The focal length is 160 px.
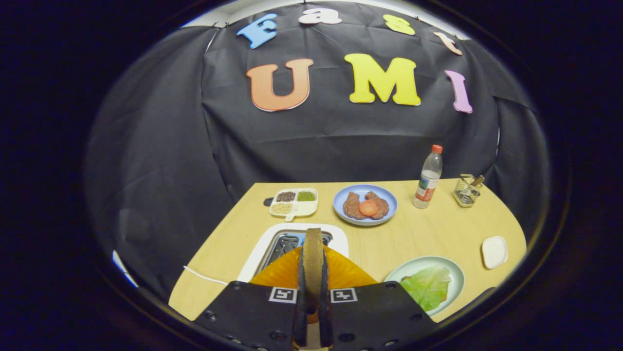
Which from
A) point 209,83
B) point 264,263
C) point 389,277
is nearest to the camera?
point 264,263

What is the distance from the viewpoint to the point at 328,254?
12.4 cm

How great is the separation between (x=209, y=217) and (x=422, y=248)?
97.8 cm

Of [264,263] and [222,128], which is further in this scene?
[222,128]

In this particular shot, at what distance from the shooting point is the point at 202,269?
25.8 centimetres

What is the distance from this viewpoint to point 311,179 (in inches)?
31.35

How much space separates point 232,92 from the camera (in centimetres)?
60.5

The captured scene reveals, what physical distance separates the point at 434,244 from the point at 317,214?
37.9 cm

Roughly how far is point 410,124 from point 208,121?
1058 millimetres

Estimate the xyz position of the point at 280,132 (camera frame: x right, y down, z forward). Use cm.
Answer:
(-17.0, -24.7, 70.5)

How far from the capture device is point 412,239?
33.5cm

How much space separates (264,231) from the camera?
16.54 inches

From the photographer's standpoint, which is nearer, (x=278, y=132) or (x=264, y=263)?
(x=264, y=263)

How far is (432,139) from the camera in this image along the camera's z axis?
623 millimetres

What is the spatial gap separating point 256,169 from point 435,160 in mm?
806

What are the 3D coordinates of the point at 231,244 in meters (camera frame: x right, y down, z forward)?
(-0.244, 0.218, 0.364)

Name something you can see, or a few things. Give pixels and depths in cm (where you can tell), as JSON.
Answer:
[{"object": "bottle", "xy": [428, 178], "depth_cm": 38.8}, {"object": "white cable", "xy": [204, 277]}, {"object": "pale green plate", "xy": [455, 273]}, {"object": "white toaster", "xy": [258, 258], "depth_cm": 16.7}, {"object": "wire basket", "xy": [467, 190]}, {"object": "blue plate", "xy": [387, 195], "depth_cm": 50.9}]

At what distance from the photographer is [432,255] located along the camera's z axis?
259 millimetres
